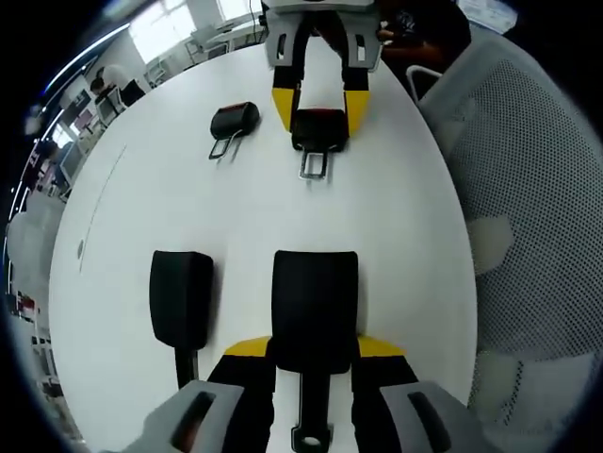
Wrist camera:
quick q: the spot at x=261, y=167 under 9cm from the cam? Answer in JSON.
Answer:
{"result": false}
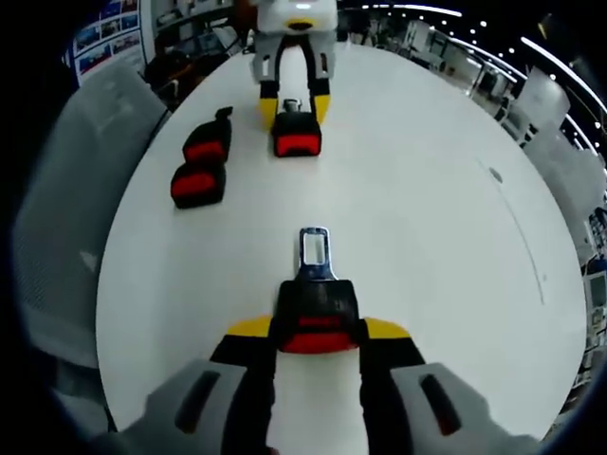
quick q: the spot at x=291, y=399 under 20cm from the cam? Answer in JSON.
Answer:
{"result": true}
